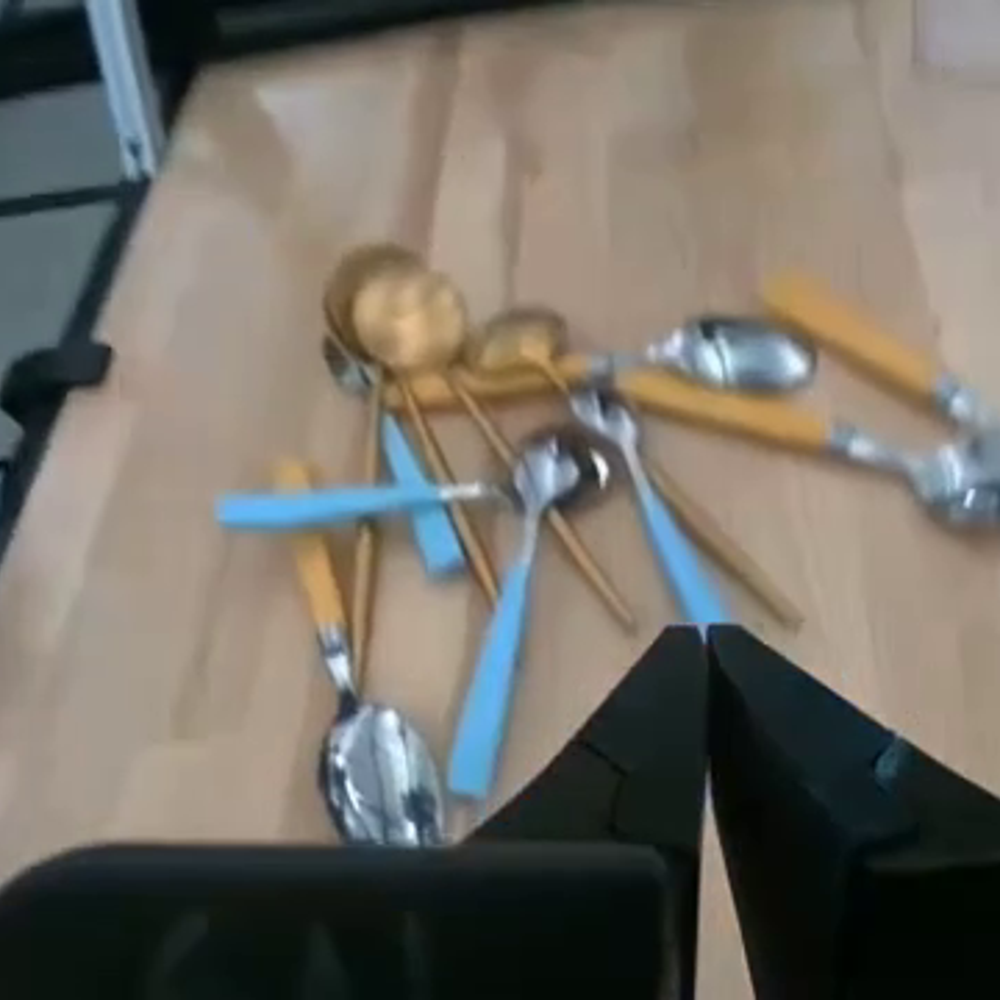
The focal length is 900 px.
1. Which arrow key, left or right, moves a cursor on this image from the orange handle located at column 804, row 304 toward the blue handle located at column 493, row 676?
left
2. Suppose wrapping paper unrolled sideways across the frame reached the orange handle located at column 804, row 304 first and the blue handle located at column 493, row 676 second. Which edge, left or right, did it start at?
right
